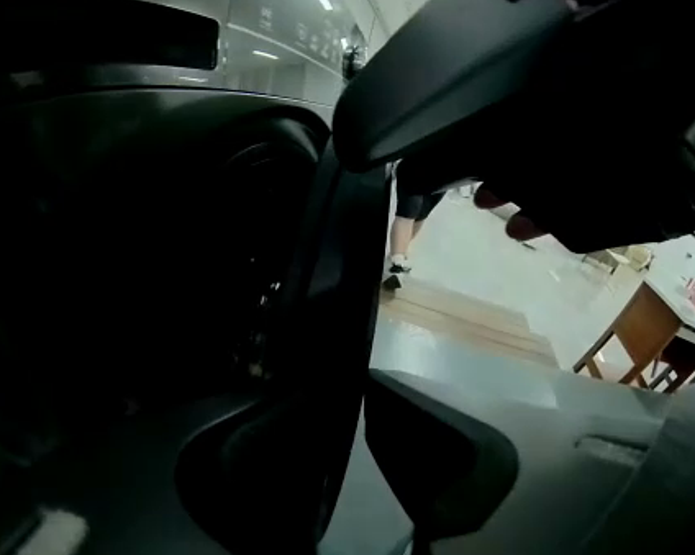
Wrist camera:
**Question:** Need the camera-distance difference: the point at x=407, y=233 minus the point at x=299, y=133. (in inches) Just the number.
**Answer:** 47.2

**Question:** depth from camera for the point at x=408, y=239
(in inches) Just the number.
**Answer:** 56.3

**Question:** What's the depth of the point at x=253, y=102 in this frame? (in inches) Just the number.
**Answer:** 5.6

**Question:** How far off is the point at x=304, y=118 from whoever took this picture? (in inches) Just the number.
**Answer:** 8.3

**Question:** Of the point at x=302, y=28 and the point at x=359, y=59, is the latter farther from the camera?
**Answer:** yes

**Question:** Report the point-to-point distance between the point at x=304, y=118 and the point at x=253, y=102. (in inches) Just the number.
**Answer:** 3.2

